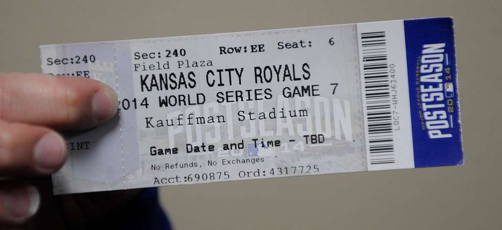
Q1. How far apart are the ticket near (266,104) and the barcode near (377,98) in real space, point to point?
A1. The real-world distance between the ticket near (266,104) and the barcode near (377,98) is approximately 3.8 centimeters.

Q2. Would you say the ticket near (266,104) sits under 9.4 centimeters away from the camera?
A2. Nope.

Q3. Using depth, how far is the point at (207,40) from the point at (375,80)?
A3. Between the point at (207,40) and the point at (375,80), the distance is 5.9 centimeters.

Q4. please estimate depth for the barcode
A4. The camera sees the barcode at a depth of 17.8 centimeters.

Q5. Tell me the distance from the viewpoint to the point at (375,80).
A5. The distance between the lens and the point at (375,80) is 17.8 centimeters.

Q6. How distant is the point at (9,88) from the point at (435,141)?
A6. The distance separating the point at (435,141) and the point at (9,88) is roughly 14.0 centimeters.

Q7. What's the z-distance of the point at (9,88) from the camera?
A7. Measured from the camera, the point at (9,88) is 16.4 centimeters away.

